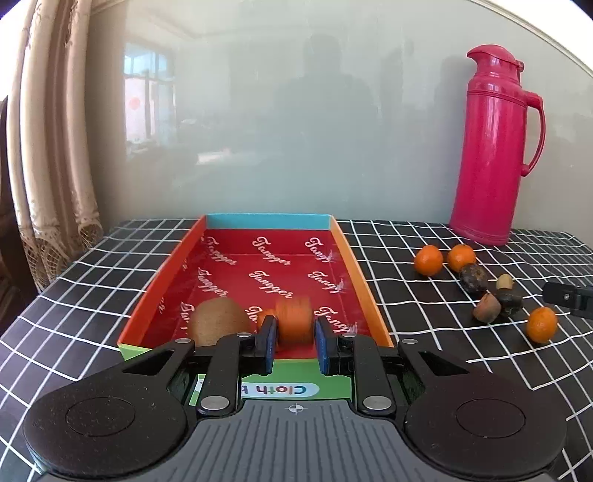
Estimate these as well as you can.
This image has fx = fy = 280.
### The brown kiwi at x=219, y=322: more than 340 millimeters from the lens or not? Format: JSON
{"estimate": false}

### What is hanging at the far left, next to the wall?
A curtain

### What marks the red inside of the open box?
White lettering

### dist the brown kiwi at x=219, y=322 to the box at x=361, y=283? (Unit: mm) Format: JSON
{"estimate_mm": 112}

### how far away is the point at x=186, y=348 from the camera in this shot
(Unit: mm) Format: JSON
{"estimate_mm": 87}

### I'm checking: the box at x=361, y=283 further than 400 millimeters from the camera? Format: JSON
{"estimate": false}

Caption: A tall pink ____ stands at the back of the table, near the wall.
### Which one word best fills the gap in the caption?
Flask

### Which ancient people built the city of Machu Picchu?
The Inca built Machu Picchu.

